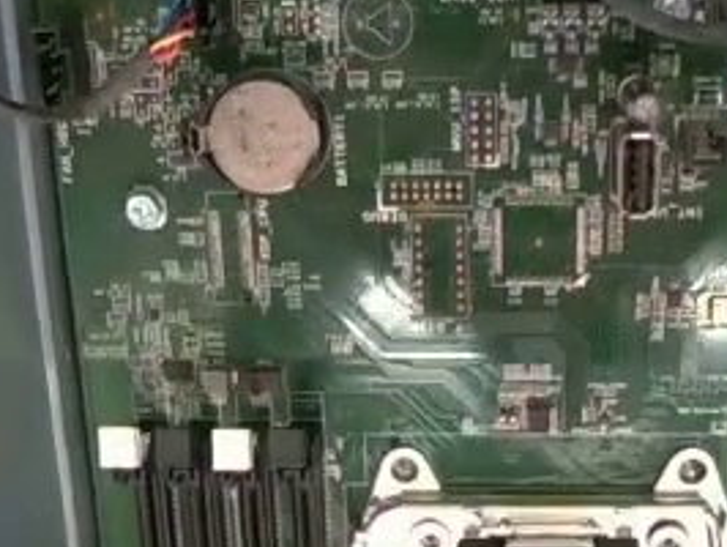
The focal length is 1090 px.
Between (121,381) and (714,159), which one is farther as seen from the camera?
(121,381)

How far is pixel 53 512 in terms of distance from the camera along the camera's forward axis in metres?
0.21

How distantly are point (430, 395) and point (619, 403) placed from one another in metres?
0.04

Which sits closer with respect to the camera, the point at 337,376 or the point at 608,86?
the point at 608,86

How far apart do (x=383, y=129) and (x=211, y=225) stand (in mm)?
37

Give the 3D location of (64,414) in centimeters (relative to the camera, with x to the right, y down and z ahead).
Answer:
(-5.6, 2.6, 21.3)

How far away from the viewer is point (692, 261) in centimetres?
19.4

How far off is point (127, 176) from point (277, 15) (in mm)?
41

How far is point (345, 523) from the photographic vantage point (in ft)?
0.72

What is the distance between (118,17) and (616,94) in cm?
8.9

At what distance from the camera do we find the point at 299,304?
0.679 feet

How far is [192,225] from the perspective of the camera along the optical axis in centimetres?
20.5

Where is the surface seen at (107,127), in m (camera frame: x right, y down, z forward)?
(-0.046, -0.027, 0.202)

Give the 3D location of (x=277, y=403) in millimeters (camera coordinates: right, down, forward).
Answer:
(-16, 25, 213)

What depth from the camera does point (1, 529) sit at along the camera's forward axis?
0.19 metres

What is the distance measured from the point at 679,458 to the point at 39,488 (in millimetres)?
120

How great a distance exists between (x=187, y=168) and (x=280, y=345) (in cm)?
3.7

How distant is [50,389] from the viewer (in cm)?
21.1

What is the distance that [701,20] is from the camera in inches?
7.14

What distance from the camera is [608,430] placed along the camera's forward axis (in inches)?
8.12
